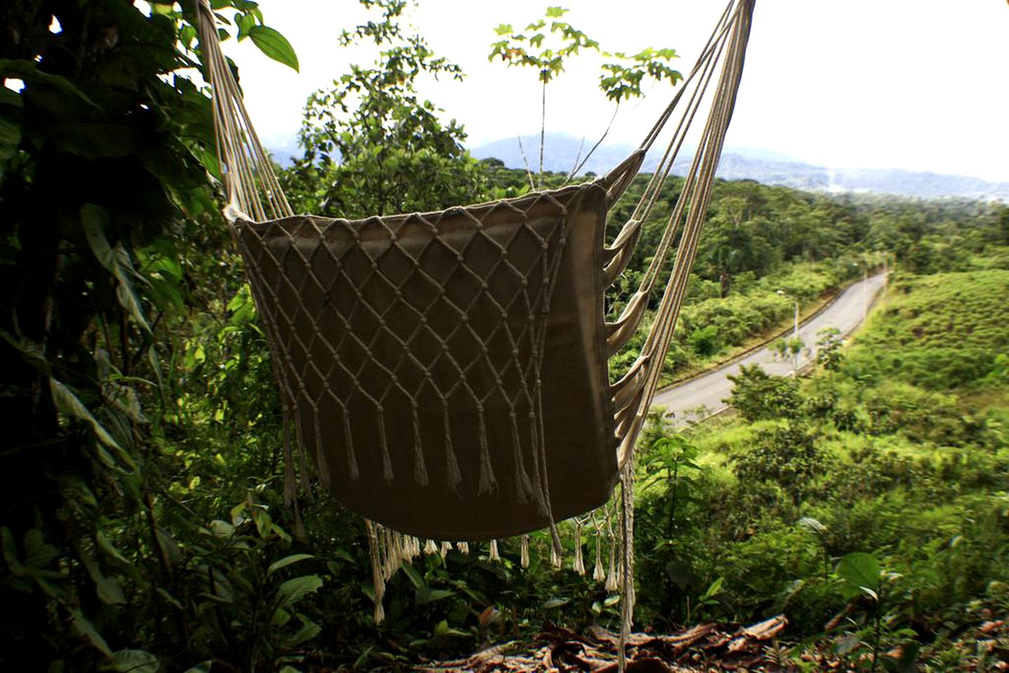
Q1. What length does the knotted rope tassel at (484, 458) have?
A1. Tip to tip, the knotted rope tassel at (484, 458) measures about 0.19 m.

Q2. how far away is the broad green leaf at (112, 261) from the knotted rope tassel at (484, 458)
A2. The 3D distance between the knotted rope tassel at (484, 458) and the broad green leaf at (112, 261) comes to 0.94 m.

